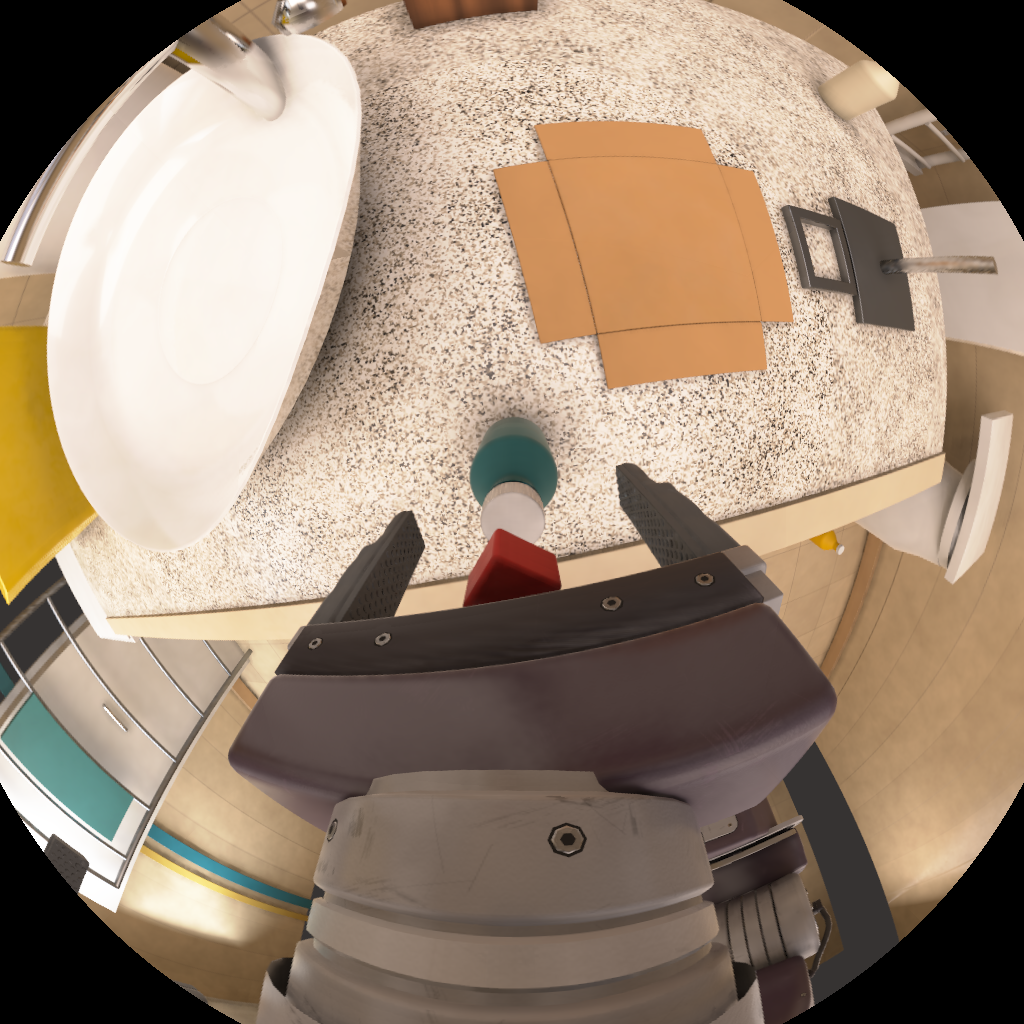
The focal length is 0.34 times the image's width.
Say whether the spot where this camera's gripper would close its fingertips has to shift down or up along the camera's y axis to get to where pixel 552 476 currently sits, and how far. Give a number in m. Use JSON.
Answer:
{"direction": "up", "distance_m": 0.020}

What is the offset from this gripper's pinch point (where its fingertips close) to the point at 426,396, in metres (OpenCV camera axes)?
(-0.079, -0.102, 0.111)

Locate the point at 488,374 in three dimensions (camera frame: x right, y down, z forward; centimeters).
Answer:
(-2.1, -12.0, 28.9)

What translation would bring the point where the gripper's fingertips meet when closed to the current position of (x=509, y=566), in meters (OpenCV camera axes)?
(-0.003, 0.019, -0.077)

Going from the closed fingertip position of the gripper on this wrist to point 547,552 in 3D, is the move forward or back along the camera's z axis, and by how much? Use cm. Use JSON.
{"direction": "back", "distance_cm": 5.7}

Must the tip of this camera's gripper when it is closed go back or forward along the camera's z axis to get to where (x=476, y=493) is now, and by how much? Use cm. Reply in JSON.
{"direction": "forward", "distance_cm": 3.9}

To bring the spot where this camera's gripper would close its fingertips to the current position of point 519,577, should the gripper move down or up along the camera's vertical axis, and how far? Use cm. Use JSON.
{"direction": "down", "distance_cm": 2.3}

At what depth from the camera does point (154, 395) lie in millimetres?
257

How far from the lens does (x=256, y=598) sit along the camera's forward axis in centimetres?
40.1

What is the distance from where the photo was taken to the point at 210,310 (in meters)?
0.240

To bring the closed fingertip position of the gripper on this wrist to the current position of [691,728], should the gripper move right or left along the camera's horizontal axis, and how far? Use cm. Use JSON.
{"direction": "right", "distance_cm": 2.2}

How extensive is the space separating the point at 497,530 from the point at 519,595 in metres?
0.025

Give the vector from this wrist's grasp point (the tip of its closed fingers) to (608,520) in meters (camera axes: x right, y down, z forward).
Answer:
(0.095, 0.011, 0.158)

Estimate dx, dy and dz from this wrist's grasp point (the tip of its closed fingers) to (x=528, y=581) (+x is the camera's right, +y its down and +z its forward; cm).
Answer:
(0.3, 2.5, -7.5)

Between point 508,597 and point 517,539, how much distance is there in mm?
22

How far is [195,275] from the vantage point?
0.715ft

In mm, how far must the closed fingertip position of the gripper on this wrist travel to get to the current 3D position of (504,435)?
60

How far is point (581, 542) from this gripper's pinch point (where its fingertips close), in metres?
0.185

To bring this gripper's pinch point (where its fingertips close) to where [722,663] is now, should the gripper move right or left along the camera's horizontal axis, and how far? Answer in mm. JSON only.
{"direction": "right", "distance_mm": 31}

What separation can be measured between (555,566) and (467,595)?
0.032m
